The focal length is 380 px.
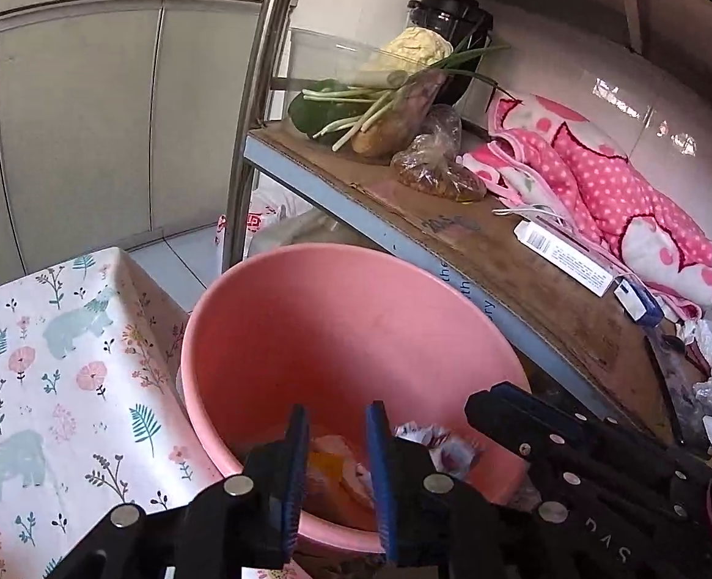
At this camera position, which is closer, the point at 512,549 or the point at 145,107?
the point at 512,549

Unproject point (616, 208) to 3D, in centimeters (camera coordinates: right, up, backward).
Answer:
(38.6, 12.8, -45.4)

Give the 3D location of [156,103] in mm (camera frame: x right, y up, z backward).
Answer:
(-488, 476, -764)

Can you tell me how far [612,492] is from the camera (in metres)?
0.091

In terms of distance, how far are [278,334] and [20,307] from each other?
0.213m

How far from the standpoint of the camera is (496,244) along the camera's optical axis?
0.388 metres

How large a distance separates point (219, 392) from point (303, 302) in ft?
0.364

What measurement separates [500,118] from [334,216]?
361 millimetres

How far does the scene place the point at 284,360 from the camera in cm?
31.5

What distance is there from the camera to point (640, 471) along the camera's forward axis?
0.410 ft

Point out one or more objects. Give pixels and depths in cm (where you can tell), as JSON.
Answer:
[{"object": "pink basin", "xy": [343, 321], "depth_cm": 33.4}, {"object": "floral tablecloth", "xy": [7, 364]}]

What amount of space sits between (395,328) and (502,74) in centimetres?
57.6

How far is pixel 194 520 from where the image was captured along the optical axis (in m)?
0.060

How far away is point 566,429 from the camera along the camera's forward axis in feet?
0.457

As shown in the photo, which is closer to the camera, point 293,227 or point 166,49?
point 293,227

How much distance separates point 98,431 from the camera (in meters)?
0.167

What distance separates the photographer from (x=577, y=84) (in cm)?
51.4

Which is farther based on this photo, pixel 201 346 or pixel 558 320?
pixel 558 320
